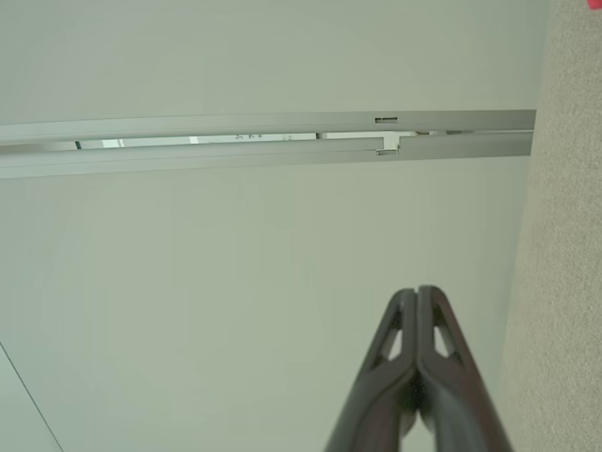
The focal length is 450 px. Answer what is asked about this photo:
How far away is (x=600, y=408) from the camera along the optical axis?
216 millimetres

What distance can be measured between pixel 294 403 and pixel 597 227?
73.9cm

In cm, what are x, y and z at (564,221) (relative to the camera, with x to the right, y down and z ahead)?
(17.3, -0.4, 26.9)

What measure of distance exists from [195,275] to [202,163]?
18.8 cm

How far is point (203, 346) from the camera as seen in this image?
2.701 feet

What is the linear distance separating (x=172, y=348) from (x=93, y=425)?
0.850ft

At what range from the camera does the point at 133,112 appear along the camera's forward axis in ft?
2.27

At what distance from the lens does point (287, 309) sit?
2.543 ft

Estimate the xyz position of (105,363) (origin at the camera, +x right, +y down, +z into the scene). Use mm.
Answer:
(-342, 247, 861)

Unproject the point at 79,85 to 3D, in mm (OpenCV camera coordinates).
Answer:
(-292, -187, 687)

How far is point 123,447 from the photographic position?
94.2 cm

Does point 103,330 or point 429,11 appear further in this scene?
point 103,330

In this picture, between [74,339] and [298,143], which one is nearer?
[298,143]

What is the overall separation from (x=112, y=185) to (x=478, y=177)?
0.55 meters

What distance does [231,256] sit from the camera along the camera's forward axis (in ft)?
2.46

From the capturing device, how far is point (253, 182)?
69.9cm

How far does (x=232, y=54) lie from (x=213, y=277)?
340 mm

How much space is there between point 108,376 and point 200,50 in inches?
23.30

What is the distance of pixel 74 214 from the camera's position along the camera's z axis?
0.76 m

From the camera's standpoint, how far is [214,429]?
0.90 meters

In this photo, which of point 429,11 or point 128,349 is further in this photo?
point 128,349
